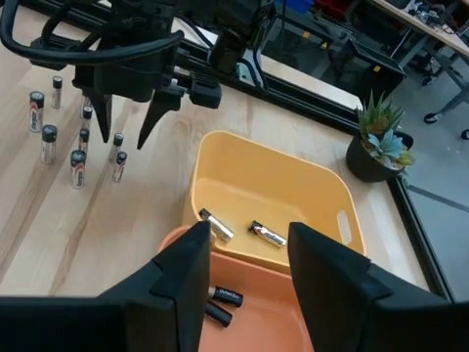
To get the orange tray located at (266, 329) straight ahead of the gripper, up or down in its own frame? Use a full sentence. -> In the end effector's frame, pointing straight at the orange tray located at (266, 329) requires the gripper to move down.
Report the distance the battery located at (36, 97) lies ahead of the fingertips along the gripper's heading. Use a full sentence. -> Moving straight along its axis, the tool tip reaches the level of the battery located at (36, 97) after 9.5 inches.
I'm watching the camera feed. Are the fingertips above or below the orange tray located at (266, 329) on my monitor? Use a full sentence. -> The fingertips appear above the orange tray located at (266, 329) in the picture.
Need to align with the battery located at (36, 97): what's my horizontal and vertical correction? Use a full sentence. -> The end effector points straight at the battery located at (36, 97) after shifting 8.0 inches to the left and 0.8 inches up.
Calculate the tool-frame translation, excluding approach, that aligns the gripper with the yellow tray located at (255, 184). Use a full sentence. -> In the gripper frame, pointing the fingers straight at the yellow tray located at (255, 184) calls for a shift of 1.4 inches to the right and 4.0 inches down.
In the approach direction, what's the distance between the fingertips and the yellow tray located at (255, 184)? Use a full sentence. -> Along the tool axis, the yellow tray located at (255, 184) sits beyond the tool tip by 11.8 inches.
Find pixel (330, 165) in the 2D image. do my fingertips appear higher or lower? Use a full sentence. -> The fingertips are lower in the 2D image.
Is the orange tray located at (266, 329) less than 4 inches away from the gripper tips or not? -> No.
